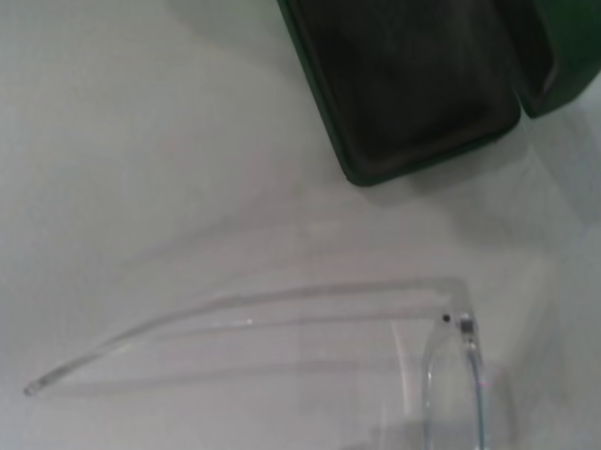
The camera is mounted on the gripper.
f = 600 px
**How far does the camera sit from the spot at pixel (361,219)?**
about 0.227 meters

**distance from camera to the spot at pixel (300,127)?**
about 0.231 meters

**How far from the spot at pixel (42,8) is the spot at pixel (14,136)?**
about 0.049 meters

